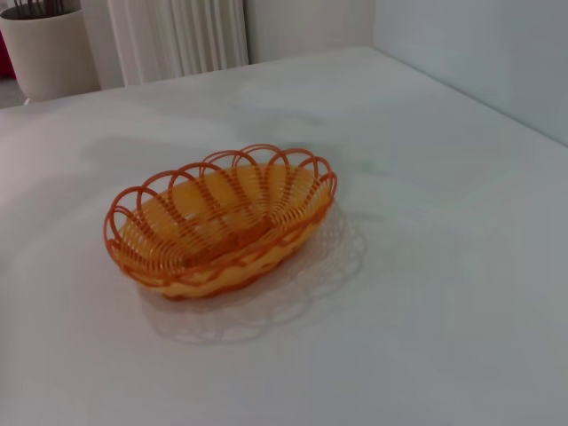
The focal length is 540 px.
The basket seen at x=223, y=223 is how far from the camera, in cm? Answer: about 42.2 cm
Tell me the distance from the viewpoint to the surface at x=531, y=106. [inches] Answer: about 21.0 in
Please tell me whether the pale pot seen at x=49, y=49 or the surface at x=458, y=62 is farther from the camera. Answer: the pale pot seen at x=49, y=49
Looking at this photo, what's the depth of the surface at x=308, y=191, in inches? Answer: about 16.4 in
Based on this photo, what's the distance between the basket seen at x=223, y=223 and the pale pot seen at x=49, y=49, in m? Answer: about 1.288 m
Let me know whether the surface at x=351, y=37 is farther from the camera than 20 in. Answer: yes
